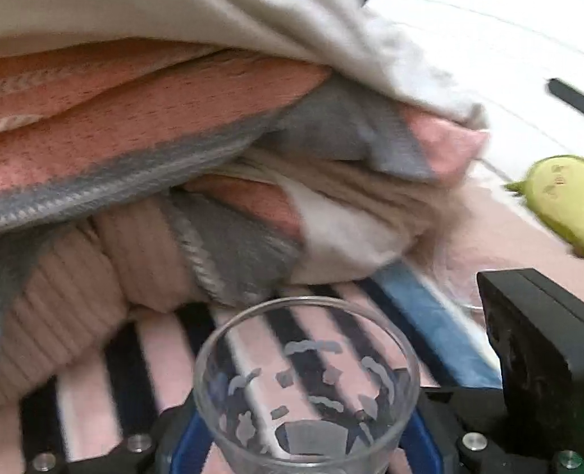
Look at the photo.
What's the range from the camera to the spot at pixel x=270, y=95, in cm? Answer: The distance from the camera to the spot at pixel x=270, y=95 is 23.0 centimetres.
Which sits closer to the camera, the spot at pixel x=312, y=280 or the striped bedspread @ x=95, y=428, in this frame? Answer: From the camera's viewpoint, the closer of the spot at pixel x=312, y=280 and the striped bedspread @ x=95, y=428 is the striped bedspread @ x=95, y=428.
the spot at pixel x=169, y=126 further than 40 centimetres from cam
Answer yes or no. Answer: No
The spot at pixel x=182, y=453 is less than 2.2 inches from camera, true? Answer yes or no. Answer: No
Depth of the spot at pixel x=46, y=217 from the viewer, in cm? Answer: The camera is separated from the spot at pixel x=46, y=217 by 14.8 centimetres.
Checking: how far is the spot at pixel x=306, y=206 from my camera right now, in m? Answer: The spot at pixel x=306, y=206 is at a depth of 0.288 metres.
